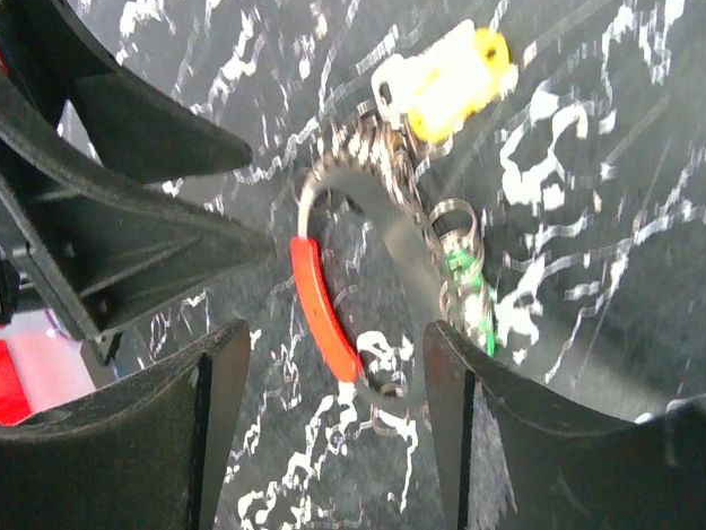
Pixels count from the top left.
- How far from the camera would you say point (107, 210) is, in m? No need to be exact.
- 0.18 meters
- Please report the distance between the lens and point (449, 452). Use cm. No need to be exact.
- 11 centimeters
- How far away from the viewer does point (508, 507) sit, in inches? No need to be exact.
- 3 inches
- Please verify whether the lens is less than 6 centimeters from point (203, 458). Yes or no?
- no
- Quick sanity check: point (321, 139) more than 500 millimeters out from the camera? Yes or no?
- no
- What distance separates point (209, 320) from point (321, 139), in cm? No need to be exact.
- 16 centimeters
